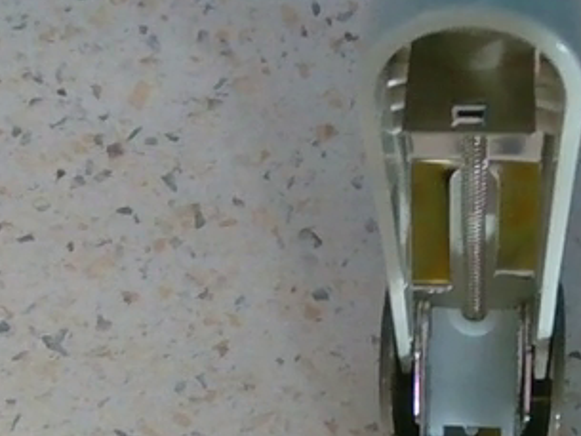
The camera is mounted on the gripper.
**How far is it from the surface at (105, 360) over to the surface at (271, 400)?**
33mm

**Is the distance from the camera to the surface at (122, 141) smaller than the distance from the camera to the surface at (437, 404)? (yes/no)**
no

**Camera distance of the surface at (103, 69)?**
153mm

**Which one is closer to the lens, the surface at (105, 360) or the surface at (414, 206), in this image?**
the surface at (414, 206)

